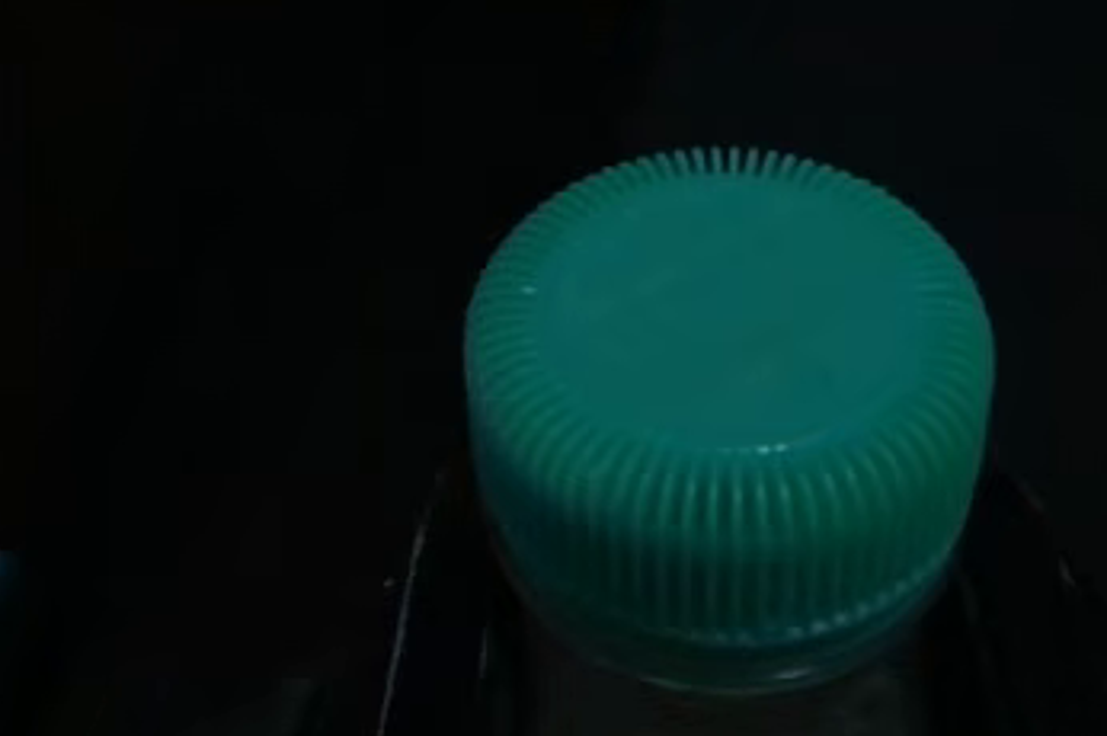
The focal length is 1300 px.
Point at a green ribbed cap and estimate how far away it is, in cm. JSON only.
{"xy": [734, 353], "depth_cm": 6.9}
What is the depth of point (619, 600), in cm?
6.8
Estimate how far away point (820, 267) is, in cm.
7.4
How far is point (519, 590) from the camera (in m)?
0.075
